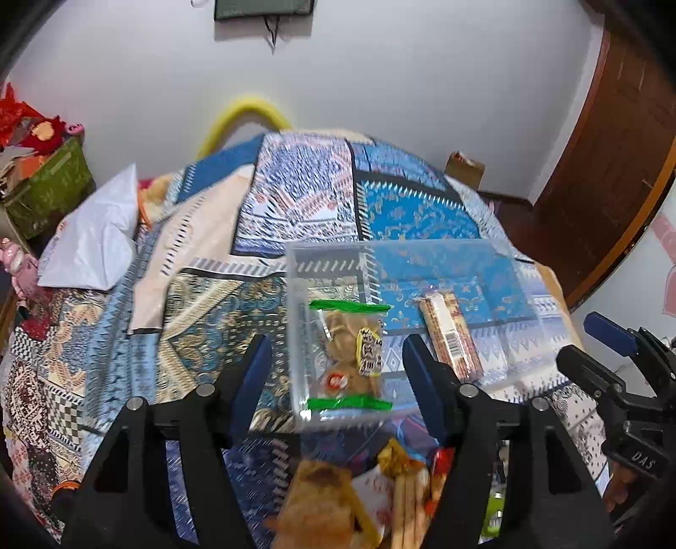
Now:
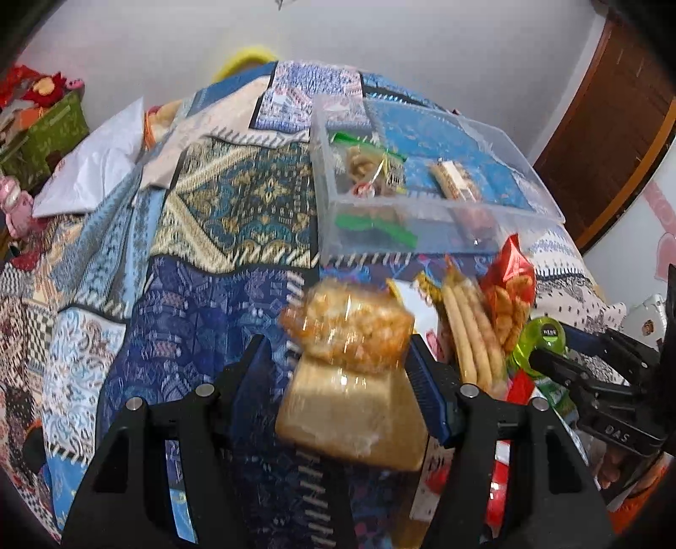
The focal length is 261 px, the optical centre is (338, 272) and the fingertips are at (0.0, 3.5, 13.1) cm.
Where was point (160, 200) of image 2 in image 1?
[153, 346]
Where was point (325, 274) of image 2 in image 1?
[305, 445]
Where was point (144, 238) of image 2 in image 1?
[146, 383]
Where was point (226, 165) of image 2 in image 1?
[210, 304]
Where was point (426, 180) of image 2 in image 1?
[413, 316]
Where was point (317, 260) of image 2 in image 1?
[297, 431]
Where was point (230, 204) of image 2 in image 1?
[218, 354]
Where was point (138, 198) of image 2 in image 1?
[133, 338]
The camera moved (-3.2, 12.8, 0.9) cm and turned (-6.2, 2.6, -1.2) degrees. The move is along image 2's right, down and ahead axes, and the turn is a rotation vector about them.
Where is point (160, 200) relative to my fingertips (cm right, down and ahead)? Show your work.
Match in image 1: (153, 346)
Lens distortion: too large to triangulate
Estimated depth ~ 21.6 cm
Right of the camera ~ -18.5 cm
Down from the camera ~ -7.5 cm
Offset = (right, down, depth) - fingertips = (-18.5, -7.5, 21.6) - (0.0, 3.5, 13.1) = (-18.5, -11.0, 8.5) cm
Between the fingers? no
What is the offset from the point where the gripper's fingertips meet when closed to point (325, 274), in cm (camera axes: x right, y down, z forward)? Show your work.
Match in image 1: (305, 445)
Lens distortion: too large to triangulate
Estimated depth ~ 20.4 cm
Right of the camera = (x - centre x) * depth / focal length = (325 - 338) * 20.4 / 261 = -1.0 cm
Down from the camera = (y - centre y) * depth / focal length = (274 - 272) * 20.4 / 261 = 0.2 cm
Offset = (right, down, depth) - fingertips = (-1.0, 0.2, 20.4) - (0.0, 3.5, 13.1) = (-1.0, -3.3, 7.3) cm
Between the fingers? no
